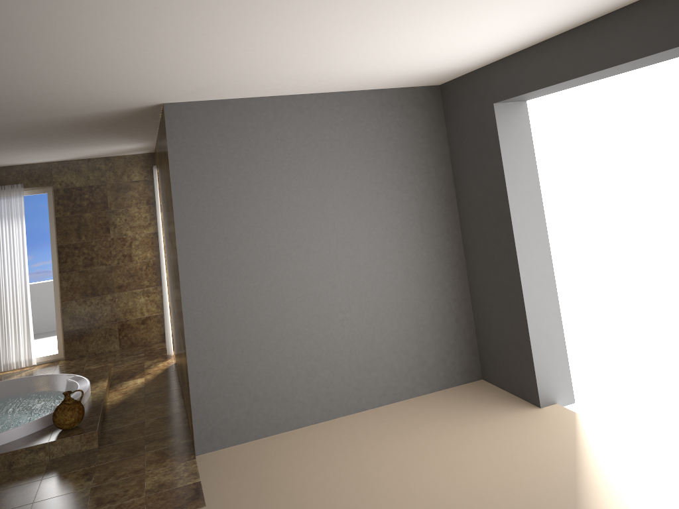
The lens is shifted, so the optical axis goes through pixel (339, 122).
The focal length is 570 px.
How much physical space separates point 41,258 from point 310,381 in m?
20.2

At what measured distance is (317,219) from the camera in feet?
14.8

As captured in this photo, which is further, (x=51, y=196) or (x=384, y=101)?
(x=51, y=196)

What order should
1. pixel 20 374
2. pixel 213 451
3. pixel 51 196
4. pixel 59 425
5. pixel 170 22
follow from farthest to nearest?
pixel 51 196 → pixel 20 374 → pixel 59 425 → pixel 213 451 → pixel 170 22

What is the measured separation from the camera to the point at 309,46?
311 centimetres

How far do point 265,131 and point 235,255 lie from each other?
0.96 metres

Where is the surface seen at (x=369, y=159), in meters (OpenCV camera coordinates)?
(0.25, 0.30, 4.72)

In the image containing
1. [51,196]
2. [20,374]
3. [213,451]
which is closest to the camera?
[213,451]

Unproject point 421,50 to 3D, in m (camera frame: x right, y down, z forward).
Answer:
(0.51, -0.45, 3.57)

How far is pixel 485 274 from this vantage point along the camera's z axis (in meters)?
4.60

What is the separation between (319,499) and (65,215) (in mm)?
5449

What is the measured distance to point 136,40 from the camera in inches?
103

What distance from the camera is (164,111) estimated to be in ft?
14.0

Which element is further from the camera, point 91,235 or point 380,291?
point 91,235

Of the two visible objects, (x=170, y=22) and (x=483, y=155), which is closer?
(x=170, y=22)

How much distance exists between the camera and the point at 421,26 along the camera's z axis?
300 centimetres

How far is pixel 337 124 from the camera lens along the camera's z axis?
468cm

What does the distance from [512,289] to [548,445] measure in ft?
3.44

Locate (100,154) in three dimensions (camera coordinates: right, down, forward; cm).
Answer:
(-301, 39, 721)

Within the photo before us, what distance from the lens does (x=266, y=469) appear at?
3664mm

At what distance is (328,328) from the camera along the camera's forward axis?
14.5ft

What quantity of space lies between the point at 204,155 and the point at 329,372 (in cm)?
190

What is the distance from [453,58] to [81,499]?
12.1 feet
